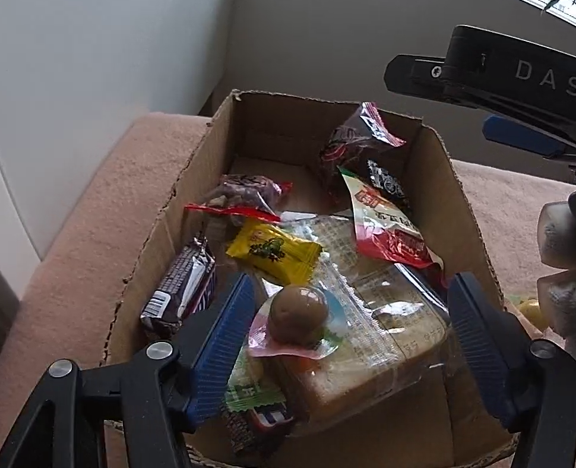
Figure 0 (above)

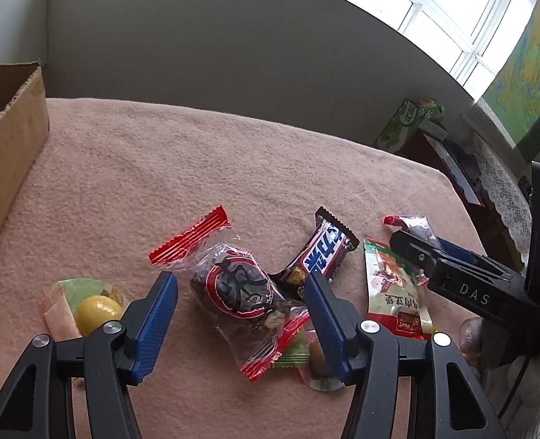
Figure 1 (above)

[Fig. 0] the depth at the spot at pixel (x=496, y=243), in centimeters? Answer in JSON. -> {"value_cm": 27.2}
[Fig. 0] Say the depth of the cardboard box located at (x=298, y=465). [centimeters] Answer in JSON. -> {"value_cm": 14.8}
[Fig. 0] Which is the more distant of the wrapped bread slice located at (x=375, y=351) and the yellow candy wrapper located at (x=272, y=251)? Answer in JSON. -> {"value": "yellow candy wrapper"}
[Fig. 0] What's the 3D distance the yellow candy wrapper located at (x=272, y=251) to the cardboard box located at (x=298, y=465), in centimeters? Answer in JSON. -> {"value_cm": 10.8}
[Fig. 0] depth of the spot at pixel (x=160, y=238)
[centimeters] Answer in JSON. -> {"value_cm": 17.0}
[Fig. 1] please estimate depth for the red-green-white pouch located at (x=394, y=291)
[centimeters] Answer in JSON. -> {"value_cm": 17.1}
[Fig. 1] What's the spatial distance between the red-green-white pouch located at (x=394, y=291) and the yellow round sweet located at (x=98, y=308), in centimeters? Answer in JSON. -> {"value_cm": 18.5}
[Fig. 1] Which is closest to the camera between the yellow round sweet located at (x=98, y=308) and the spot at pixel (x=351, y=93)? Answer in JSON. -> {"value": "yellow round sweet located at (x=98, y=308)"}
